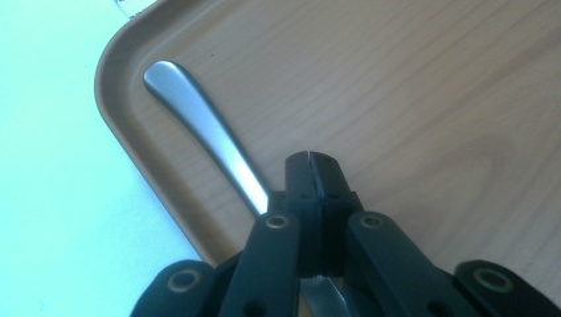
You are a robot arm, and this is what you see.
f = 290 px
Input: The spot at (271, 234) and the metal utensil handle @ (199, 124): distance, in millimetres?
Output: roughly 73 mm
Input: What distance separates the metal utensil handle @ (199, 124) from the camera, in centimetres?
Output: roughly 12.1 cm
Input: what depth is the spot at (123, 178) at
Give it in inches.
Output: roughly 4.9 in
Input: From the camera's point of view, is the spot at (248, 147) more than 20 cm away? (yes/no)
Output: no
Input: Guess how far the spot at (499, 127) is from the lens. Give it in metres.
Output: roughly 0.114 m
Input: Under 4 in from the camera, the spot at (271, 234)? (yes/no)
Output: yes
